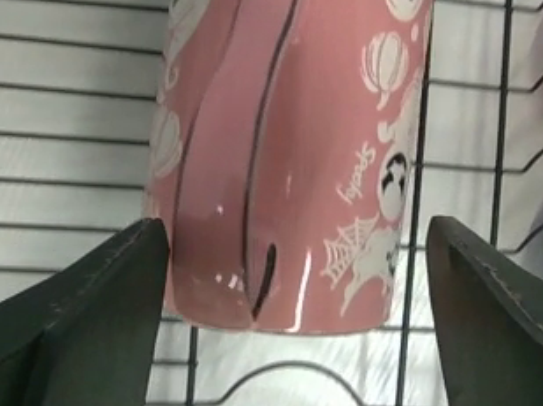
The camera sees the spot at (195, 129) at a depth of 18 cm.
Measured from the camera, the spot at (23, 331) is 9 cm away.
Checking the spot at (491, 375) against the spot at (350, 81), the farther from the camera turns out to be the spot at (350, 81).
